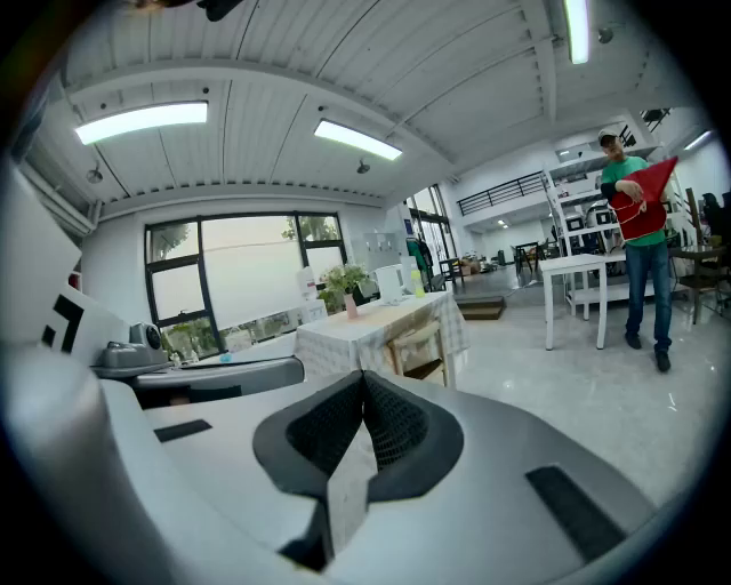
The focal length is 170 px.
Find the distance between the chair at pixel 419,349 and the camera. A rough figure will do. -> The camera is 0.8 m from the chair at pixel 419,349.
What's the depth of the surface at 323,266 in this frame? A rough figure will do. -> Approximately 3.3 m.
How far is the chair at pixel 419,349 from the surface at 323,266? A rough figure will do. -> Somewhere around 2.8 m.
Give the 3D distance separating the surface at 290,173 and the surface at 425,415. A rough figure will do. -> I'd say 3.1 m.
